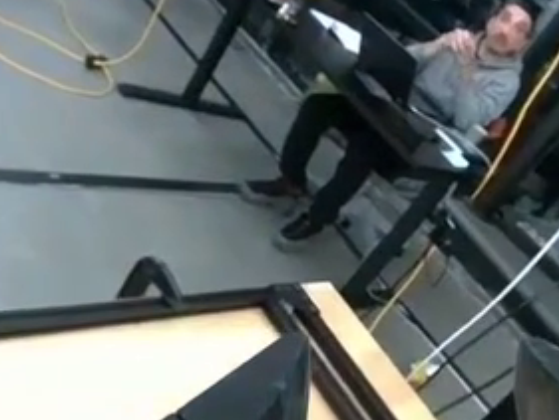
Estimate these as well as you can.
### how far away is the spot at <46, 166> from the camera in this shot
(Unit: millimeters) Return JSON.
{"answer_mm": 2407}

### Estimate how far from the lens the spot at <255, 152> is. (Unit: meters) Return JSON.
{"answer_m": 3.470}

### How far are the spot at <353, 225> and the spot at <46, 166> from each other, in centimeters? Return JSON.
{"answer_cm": 140.0}

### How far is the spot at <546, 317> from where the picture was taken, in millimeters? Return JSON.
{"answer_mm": 1047}

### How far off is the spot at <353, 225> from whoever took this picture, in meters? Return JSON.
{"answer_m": 3.120}

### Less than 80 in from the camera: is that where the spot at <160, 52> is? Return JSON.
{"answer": false}

